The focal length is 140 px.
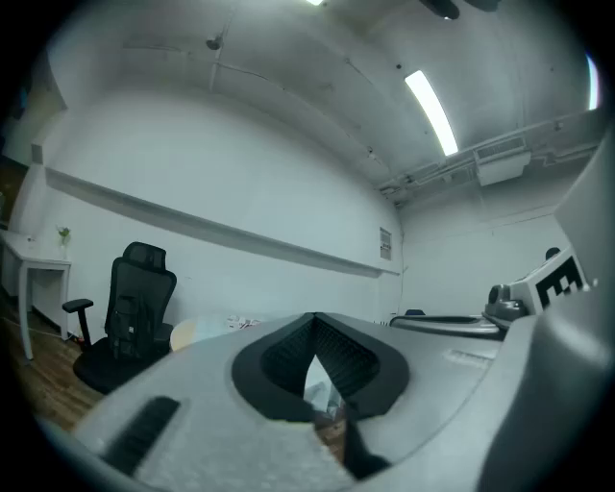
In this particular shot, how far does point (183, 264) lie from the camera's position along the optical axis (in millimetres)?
1002

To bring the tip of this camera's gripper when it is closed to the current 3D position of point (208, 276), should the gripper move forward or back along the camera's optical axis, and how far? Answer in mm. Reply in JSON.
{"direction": "forward", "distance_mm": 992}

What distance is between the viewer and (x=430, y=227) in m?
2.328

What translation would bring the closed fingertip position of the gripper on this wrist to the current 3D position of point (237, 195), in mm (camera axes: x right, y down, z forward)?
(-664, -501, 1090)

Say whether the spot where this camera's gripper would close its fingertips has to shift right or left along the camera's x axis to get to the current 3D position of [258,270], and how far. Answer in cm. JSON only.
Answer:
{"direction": "left", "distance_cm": 50.5}

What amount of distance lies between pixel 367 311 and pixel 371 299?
0.213 metres

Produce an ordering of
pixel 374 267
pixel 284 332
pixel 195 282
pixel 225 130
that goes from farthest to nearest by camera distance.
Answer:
pixel 374 267, pixel 225 130, pixel 195 282, pixel 284 332

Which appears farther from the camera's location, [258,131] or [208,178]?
[258,131]

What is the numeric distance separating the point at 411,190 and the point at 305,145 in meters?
2.268

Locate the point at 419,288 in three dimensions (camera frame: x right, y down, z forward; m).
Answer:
(1.998, 0.807, 2.229)

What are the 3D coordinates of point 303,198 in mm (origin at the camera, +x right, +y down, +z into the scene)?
(-78, -522, 1582)

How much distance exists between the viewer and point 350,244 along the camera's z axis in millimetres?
1881

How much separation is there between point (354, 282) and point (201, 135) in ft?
8.412

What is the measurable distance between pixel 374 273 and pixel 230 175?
243.0 cm

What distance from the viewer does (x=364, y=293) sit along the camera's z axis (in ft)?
6.925

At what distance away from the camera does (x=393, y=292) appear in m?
2.441

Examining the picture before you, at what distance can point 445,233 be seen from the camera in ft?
6.710

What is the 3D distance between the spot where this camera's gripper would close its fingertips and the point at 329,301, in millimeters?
1761

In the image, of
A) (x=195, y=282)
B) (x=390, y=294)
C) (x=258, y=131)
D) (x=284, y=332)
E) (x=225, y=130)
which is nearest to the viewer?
(x=284, y=332)

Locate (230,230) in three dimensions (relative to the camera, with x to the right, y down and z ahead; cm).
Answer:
(-75.0, -13.7, 125.5)

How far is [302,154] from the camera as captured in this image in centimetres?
167.6

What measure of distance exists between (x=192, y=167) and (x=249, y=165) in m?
0.537

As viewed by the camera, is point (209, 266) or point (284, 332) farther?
point (209, 266)

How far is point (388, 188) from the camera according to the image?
8.205ft

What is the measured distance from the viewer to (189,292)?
3.261 ft

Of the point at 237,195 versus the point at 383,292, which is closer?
the point at 237,195

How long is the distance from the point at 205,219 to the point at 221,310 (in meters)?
0.803
